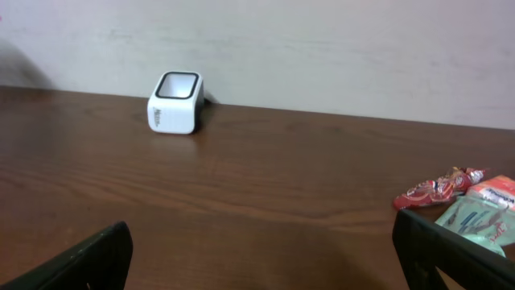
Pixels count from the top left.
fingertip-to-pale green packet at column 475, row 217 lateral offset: right 0.249 metres
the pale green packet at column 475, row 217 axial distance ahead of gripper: 0.163 metres
